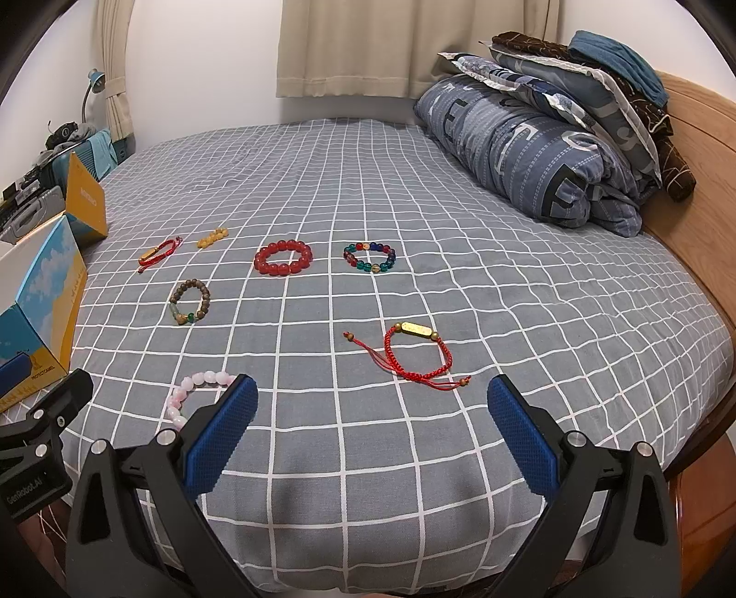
(1) For the log: distance between the surface at <372, 404> and the surface at <321, 364>, in cm? Tell me briefly.
Solution: From the surface at <372, 404> to the surface at <321, 364> it is 5.8 centimetres.
(2) what's the gap in depth from the surface at <333, 474> to the surface at <372, 404>
Measure in cm. Tell me briefly.
Solution: The front-to-back separation from the surface at <333, 474> back to the surface at <372, 404> is 4.7 centimetres.
(3) Roughly how far is the surface at <516, 493> from the surface at <212, 297> in the actual scene, in cm? Tell me briefly.
Solution: As the crow flies, the surface at <516, 493> to the surface at <212, 297> is 34.2 centimetres.
